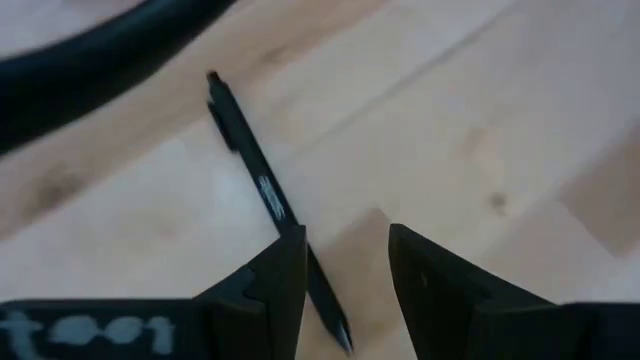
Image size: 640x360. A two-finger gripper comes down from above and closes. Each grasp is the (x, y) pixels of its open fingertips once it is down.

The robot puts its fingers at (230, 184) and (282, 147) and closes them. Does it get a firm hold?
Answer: Yes

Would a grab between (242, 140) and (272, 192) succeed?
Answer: No

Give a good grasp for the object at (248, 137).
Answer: [[214, 161], [277, 131]]

